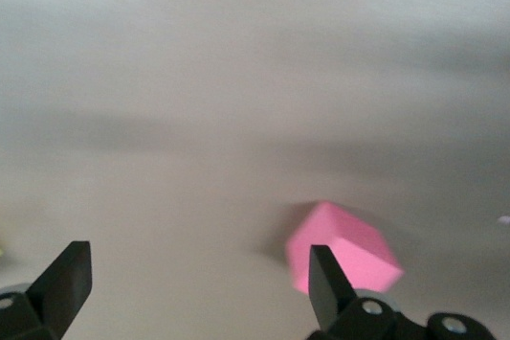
### State the lateral offset of the red block at (343, 247) with respect to the gripper tips. Report lengths in centimeters.
Right by 10.4 cm.

### Along the gripper's pointing direction, would the red block at (343, 247) lie beyond a 5.4 cm advance? (Y/N)
Y.

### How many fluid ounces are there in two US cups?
There are 16 US fluid ounces in two US cups.

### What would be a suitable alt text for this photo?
A pink block sits on a plain grey surface near the black fingers of a gripper.

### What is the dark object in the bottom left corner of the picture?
A black gripper finger

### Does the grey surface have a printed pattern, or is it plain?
It is plain, with only soft shadows and a slight sheen across it.

